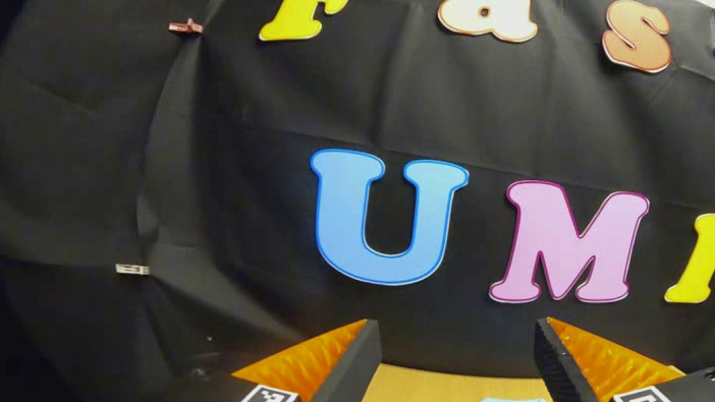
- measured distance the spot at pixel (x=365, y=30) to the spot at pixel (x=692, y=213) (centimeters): 95.5
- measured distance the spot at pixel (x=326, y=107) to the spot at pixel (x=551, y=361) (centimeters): 68.1
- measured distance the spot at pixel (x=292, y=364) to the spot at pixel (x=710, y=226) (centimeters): 93.3
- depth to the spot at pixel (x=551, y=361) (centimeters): 9.9
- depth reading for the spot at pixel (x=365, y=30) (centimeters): 67.8
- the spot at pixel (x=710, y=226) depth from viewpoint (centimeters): 44.1
